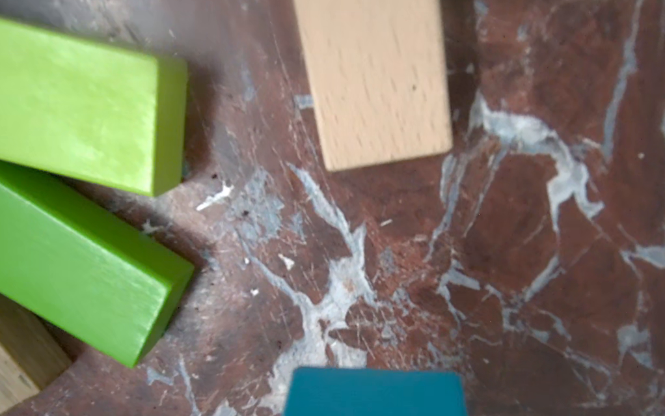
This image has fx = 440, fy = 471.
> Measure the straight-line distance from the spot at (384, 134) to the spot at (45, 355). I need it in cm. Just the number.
12.0
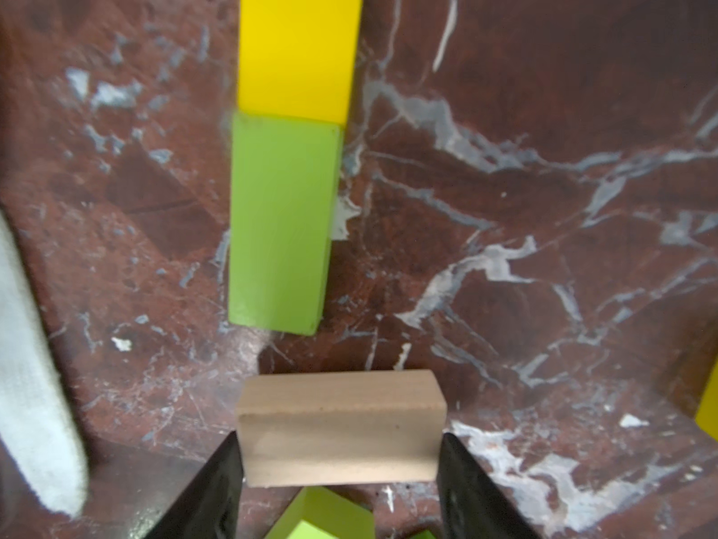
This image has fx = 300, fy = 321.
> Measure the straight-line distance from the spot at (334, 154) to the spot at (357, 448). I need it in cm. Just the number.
7.5
